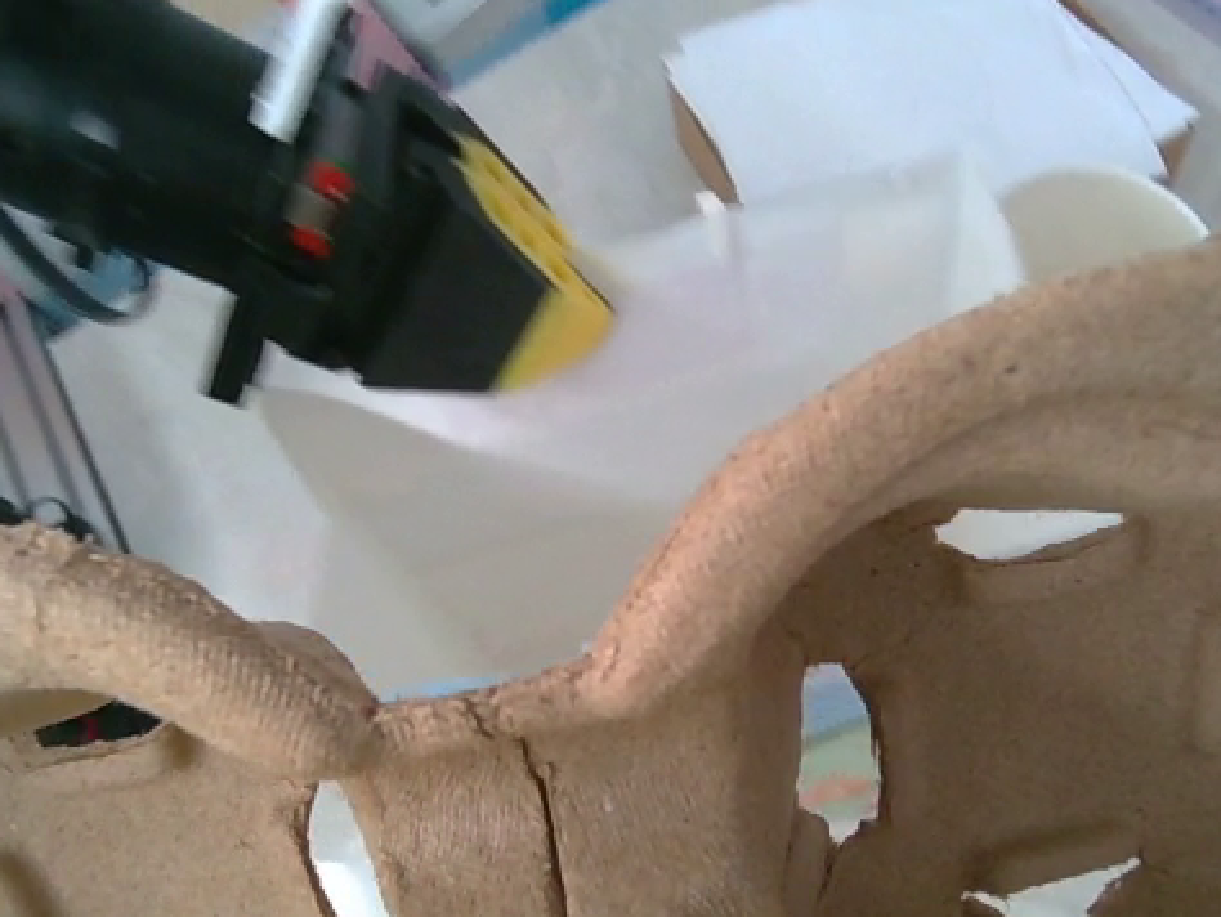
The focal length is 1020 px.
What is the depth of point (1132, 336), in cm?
6.6
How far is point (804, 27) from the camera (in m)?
0.573
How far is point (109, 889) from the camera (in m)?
0.102
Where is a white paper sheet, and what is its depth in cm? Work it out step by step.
Location: (877, 73)
Endpoints: (682, 92), (1150, 78)
Size in the image = sqrt((1150 - 682)**2 + (92 - 78)**2) = 468 px
Real size ~ 24.4 cm
Distance = focal length * real size / size in the image = 1020 * 24.4 / 468 = 53.2 cm
